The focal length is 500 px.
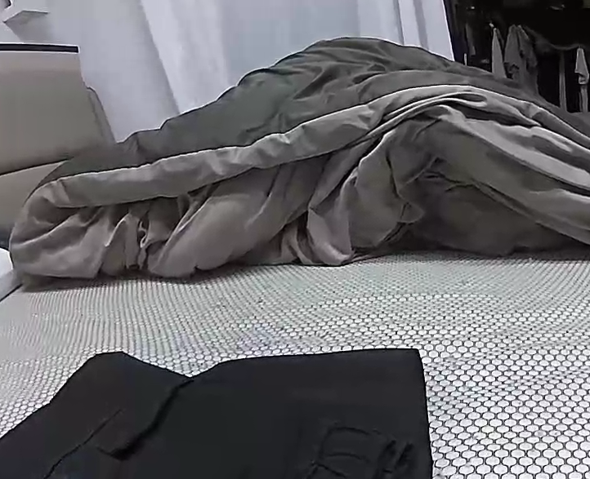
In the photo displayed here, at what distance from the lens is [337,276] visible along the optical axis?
68.3cm

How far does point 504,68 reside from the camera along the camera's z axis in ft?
10.766

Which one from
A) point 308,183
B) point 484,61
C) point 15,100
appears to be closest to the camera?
point 308,183

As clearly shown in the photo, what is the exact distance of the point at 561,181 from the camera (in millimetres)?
608

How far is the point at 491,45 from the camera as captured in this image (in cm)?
335.3

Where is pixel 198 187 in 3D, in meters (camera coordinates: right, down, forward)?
(-0.136, -0.077, 0.710)

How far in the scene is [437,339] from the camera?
1.497 ft

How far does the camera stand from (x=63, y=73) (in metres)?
1.698

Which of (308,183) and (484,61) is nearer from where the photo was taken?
(308,183)

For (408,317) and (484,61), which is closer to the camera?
(408,317)

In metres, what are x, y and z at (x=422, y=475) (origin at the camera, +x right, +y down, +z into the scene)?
(0.071, 0.127, 0.246)

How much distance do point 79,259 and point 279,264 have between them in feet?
1.089

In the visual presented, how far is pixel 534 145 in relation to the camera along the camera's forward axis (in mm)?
610

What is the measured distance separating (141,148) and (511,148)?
527mm

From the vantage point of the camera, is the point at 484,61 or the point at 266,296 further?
the point at 484,61

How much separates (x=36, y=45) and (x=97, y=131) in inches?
17.82

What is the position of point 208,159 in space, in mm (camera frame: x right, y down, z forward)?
(-120, -115, 694)

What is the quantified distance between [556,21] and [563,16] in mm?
80

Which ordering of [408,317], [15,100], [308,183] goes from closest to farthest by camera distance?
[408,317], [308,183], [15,100]

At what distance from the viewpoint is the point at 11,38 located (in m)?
1.526

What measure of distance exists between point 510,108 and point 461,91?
69 millimetres

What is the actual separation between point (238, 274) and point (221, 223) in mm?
82

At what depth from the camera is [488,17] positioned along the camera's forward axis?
3335mm
